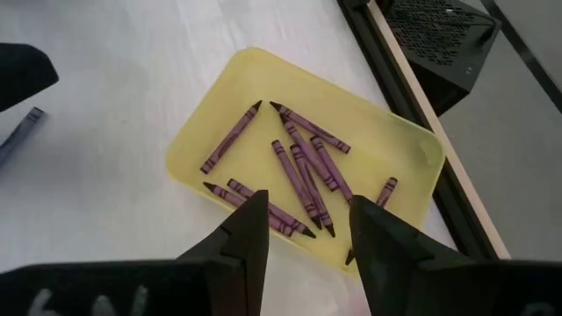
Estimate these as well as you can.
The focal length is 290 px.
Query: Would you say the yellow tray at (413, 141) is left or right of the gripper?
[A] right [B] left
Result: [A] right
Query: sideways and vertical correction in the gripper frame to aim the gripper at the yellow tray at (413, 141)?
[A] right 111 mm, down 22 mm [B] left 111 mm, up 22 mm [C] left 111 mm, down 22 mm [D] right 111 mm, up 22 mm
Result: [A] right 111 mm, down 22 mm
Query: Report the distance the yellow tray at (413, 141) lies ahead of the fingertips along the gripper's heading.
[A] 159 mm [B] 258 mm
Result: [A] 159 mm
